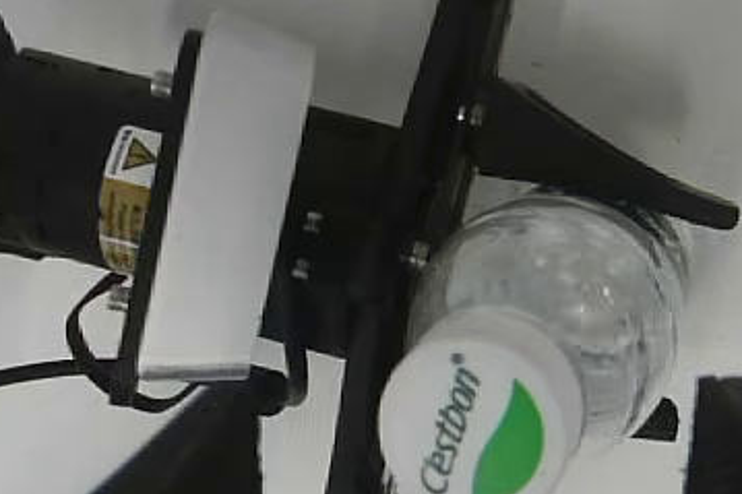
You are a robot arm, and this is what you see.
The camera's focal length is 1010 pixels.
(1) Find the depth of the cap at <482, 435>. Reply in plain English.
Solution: About 14.5 centimetres.
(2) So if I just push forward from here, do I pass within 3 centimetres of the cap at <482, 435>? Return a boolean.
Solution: true
